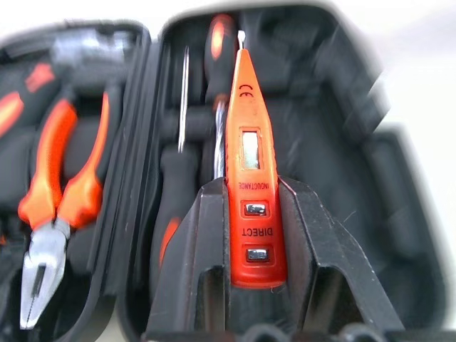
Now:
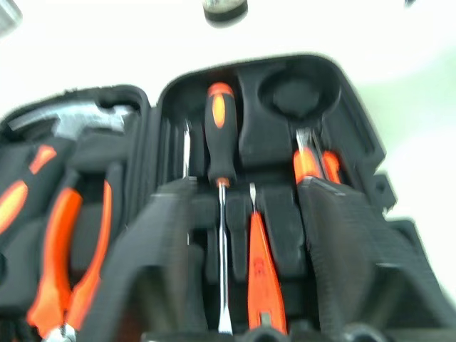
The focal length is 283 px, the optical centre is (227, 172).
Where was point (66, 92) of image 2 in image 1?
[67, 24]
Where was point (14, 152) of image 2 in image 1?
[9, 74]
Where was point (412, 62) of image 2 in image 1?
[403, 21]
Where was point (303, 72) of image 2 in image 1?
[301, 18]
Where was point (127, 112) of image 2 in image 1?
[127, 44]
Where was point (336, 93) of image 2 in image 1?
[331, 35]
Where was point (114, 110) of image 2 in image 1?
[114, 42]
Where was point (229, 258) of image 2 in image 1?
[222, 166]
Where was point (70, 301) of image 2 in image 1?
[62, 196]
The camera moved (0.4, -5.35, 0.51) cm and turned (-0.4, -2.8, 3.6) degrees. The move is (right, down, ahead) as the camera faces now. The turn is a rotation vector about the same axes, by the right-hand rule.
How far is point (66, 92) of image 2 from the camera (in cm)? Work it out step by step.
In image 1: (67, 24)
Lens distortion: small
Without the rotation = (67, 24) rotated by (0.4, 2.8, -3.6) degrees = (76, 35)
Parallax in y = 35 - 92 = -57 px
Pixels from centre = 35 - 172 = -137 px
Depth = (focal length * move down - pixels from centre * move ahead) / parallax = (283 * (-5.35) - (-137) * 0.51) / (-57) = (-1514.05 - (-69.87)) / (-57) = -1444.18 / (-57) = 25.3 cm
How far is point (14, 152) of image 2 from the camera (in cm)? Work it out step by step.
In image 1: (9, 74)
Lens distortion: too large to triangulate
Depth ~ 22.8 cm
